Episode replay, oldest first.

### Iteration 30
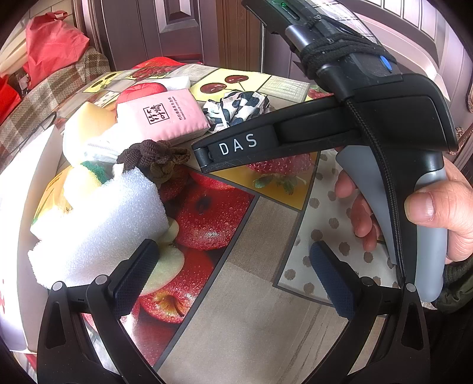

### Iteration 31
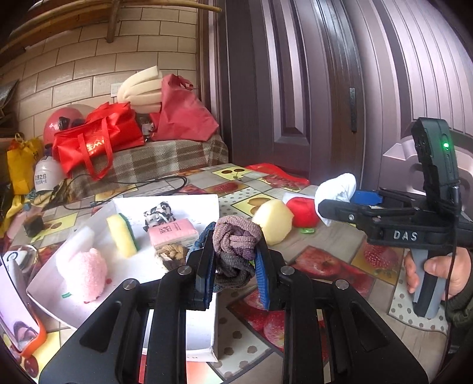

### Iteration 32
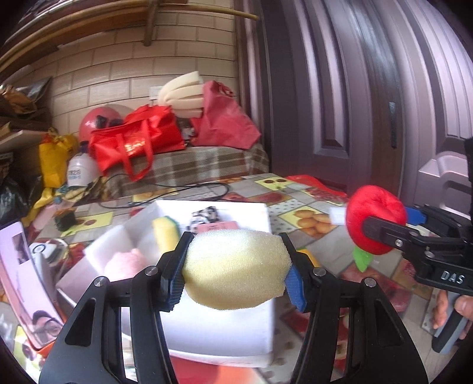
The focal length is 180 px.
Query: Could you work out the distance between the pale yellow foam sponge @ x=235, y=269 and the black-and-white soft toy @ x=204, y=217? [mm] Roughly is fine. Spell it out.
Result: Two hundred fifty-one millimetres
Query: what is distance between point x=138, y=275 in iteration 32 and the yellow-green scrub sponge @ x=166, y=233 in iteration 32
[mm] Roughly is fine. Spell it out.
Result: One hundred seventy-nine millimetres
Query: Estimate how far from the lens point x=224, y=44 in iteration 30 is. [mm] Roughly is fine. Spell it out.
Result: Three hundred thirty millimetres
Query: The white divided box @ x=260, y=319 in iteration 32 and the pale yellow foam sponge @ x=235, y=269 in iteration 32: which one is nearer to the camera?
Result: The pale yellow foam sponge
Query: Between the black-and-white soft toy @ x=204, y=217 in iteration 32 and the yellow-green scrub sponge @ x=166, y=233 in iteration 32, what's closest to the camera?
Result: The yellow-green scrub sponge
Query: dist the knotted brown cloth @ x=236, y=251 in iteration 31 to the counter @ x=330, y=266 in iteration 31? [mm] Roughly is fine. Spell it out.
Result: One hundred eighty-eight millimetres
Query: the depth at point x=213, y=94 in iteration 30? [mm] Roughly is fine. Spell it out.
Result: Two hundred twenty-one millimetres
